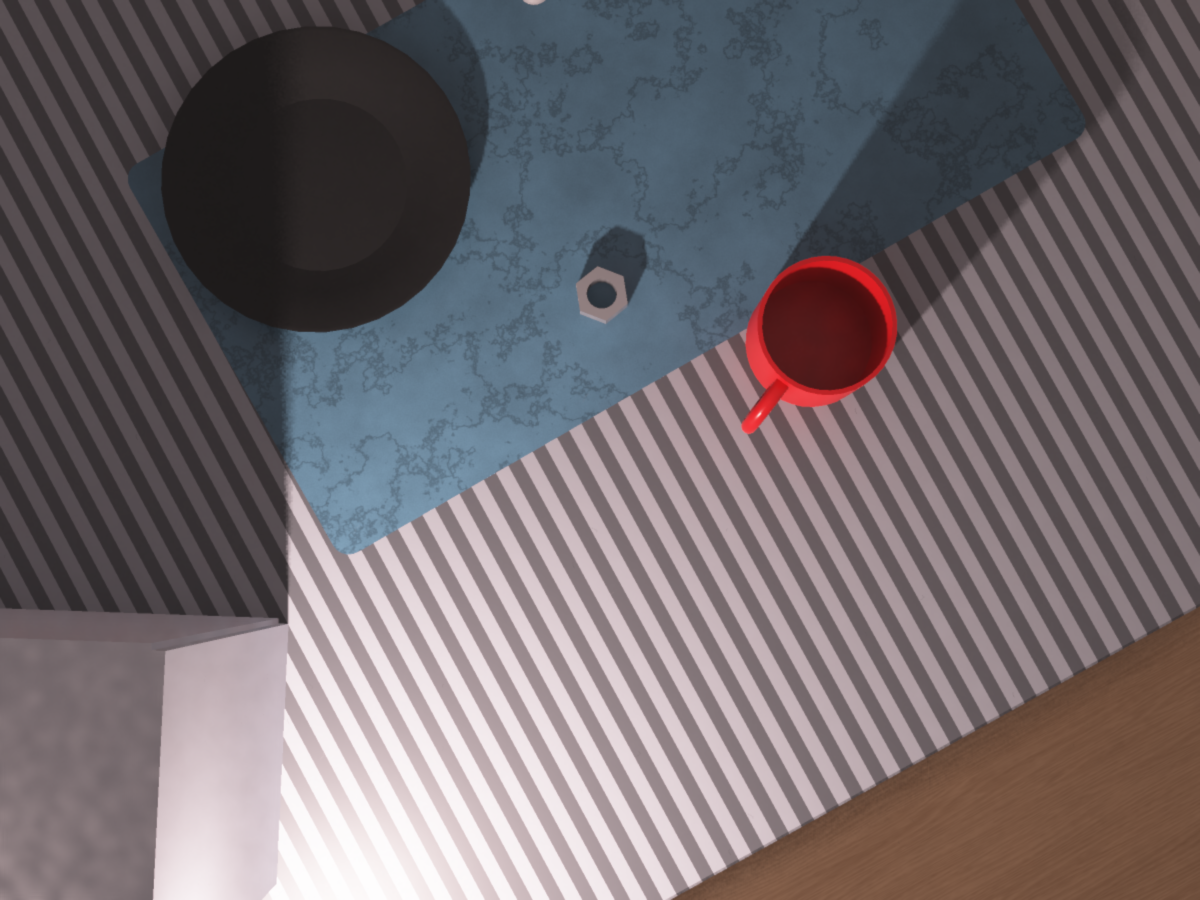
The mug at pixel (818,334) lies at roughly 1.24 meters from the camera.
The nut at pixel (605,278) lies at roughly 1.23 meters from the camera.
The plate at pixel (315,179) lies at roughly 1.25 meters from the camera.
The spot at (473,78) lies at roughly 1.25 meters from the camera.
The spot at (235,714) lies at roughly 1.06 meters from the camera.
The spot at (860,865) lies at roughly 2.16 meters from the camera.
